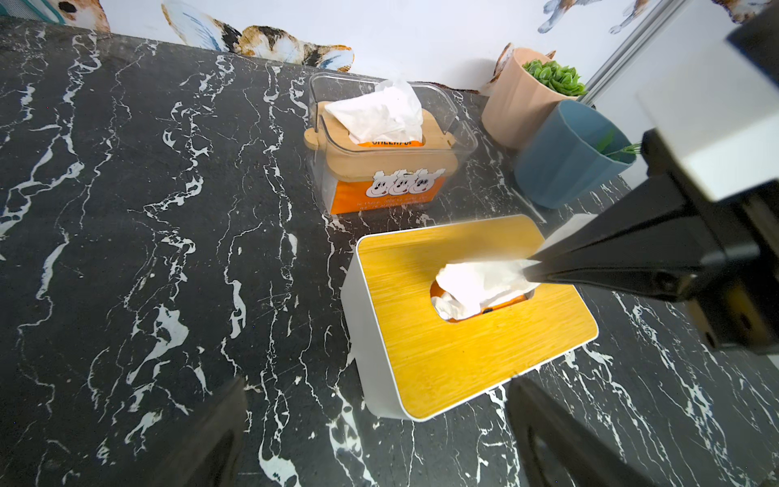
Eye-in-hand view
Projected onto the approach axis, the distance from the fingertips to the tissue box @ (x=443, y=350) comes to 7.7 cm.
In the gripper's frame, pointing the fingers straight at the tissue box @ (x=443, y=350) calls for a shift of 4.4 cm right and 6.6 cm down.
